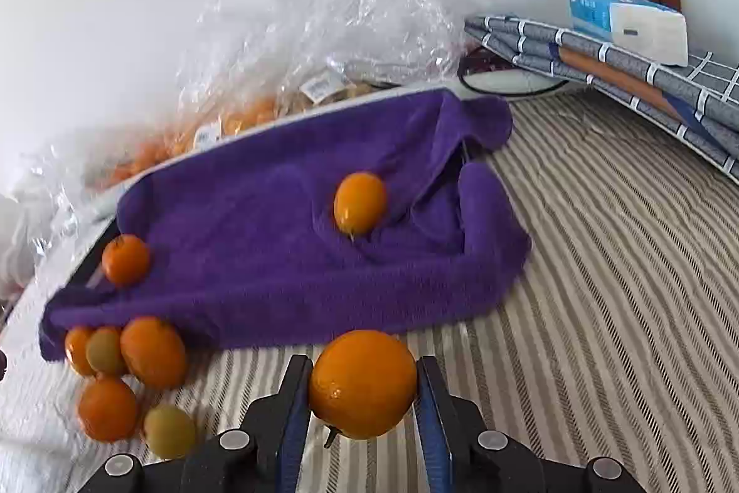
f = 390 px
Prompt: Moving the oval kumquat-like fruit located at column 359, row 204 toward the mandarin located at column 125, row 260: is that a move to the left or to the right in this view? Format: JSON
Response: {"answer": "left"}

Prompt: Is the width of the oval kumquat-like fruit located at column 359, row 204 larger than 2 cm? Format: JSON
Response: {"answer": true}

